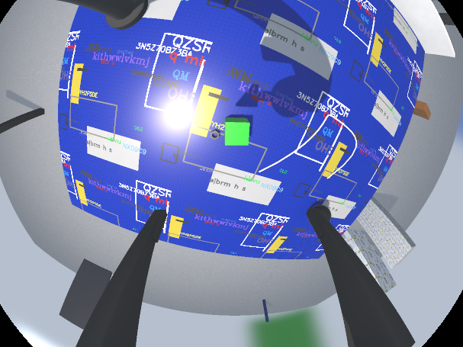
I can touch point [244, 117] with my fingertips by moving 1.1 inches right, 0.5 inches up and 9.2 inches forward.
I can touch point [265, 19] with my fingertips by moving 2.5 inches right, 8.1 inches up and 9.3 inches forward.
Moving straight along its axis, the tool tip reaches the level of the cube at [236, 131] after 7.6 inches.
To be in line with the nut at [214, 131], the fingertips should slide 1.1 inches left.
